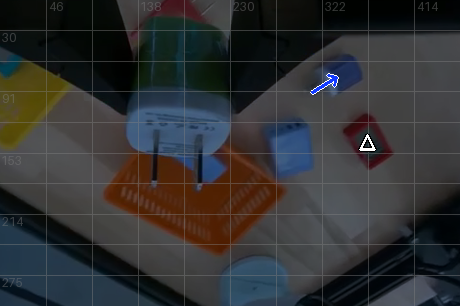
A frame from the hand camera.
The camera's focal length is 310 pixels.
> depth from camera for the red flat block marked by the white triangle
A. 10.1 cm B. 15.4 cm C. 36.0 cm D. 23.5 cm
C
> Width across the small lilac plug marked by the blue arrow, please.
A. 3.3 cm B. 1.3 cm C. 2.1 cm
A
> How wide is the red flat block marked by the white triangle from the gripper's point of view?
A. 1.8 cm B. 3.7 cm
B
